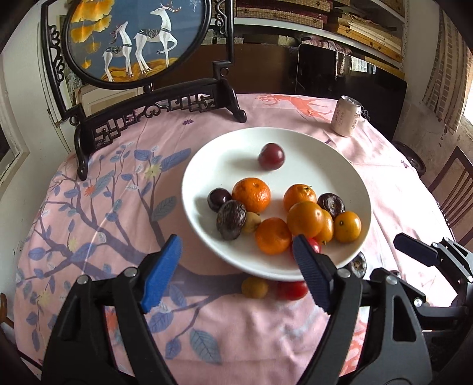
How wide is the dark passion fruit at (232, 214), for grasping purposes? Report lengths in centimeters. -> Best guess: 3.0 centimeters.
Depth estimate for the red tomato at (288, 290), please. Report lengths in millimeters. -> Estimated at 148 millimeters.
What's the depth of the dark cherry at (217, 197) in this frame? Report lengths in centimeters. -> I'd say 20.7 centimeters.
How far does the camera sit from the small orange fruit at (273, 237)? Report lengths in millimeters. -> Maybe 168 millimeters.
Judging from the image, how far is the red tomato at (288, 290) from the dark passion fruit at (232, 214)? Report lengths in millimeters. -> Around 93 millimeters.
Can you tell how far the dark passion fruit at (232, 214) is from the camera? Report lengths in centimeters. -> Estimated at 17.5 centimeters.
